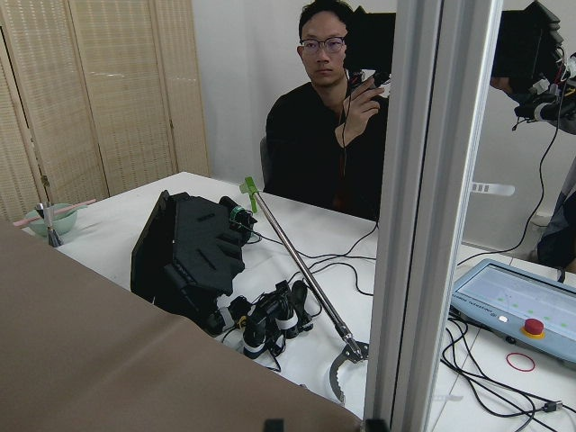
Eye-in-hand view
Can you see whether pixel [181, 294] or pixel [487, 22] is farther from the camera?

Pixel [181, 294]

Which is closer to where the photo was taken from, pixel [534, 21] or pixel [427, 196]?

Pixel [427, 196]

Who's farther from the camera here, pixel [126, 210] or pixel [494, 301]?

Pixel [126, 210]

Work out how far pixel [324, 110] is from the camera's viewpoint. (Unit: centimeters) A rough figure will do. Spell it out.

One hundred thirty-nine centimetres

